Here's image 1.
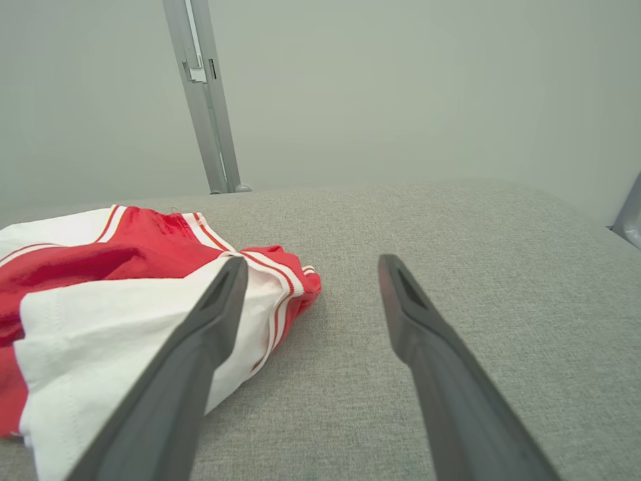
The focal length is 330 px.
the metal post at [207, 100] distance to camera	25.6 inches
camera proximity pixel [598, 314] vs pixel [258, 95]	pixel [598, 314]
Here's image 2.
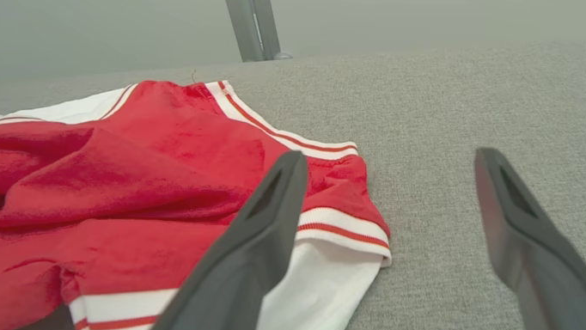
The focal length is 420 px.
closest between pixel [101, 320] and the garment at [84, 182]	pixel [101, 320]
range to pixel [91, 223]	9.0 inches
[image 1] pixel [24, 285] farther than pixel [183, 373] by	5.2 inches
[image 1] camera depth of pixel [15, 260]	8.1 inches
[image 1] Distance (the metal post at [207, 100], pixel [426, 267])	22.7 inches
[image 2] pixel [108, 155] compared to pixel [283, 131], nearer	pixel [108, 155]
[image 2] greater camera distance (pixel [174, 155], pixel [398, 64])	pixel [398, 64]
